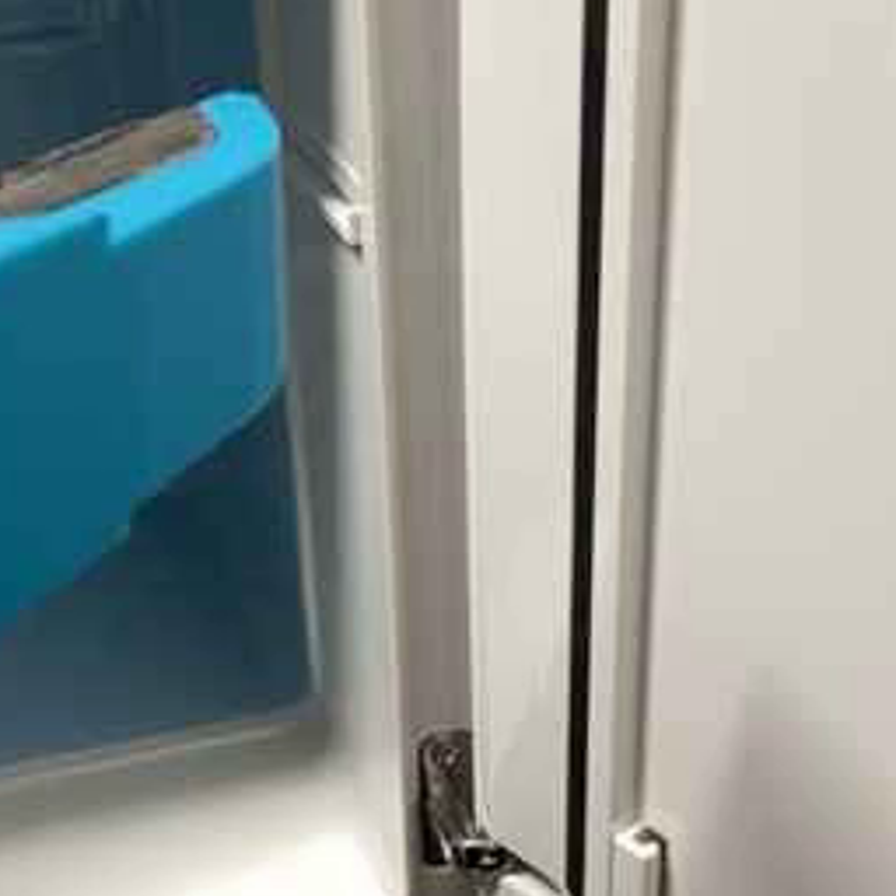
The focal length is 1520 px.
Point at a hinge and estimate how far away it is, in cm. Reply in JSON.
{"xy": [460, 841], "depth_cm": 31.5}
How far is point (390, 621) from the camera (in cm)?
30.6
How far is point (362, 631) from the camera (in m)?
0.341
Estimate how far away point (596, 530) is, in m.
0.257
